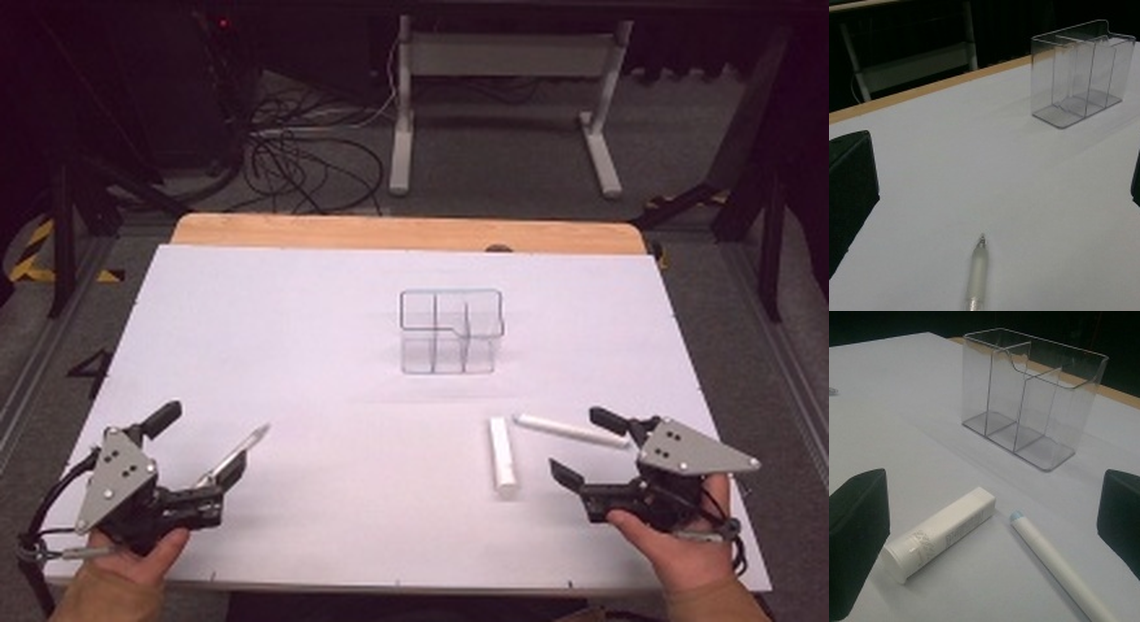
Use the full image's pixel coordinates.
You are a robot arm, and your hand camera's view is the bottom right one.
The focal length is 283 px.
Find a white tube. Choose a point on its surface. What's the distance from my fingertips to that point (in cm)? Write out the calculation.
Where the fingertips would meet: pixel (984, 482), depth ~ 11.2 cm
White tube: pixel (939, 533), depth ~ 18.3 cm
Ahead = object depth - fingertip depth = 18.3 - 11.2 = 7.1 cm
Right of the fingertips ~ -2.3 cm
Down from the fingertips ~ 3.7 cm
Straight-line distance = sqrt(ahead**2 + right**2 + down**2) = sqrt(7.1**2 + (-2.3)**2 + 3.7**2) = 8.3 cm
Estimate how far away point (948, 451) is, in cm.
29.5
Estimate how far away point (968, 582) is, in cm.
18.0
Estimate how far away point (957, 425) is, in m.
0.341
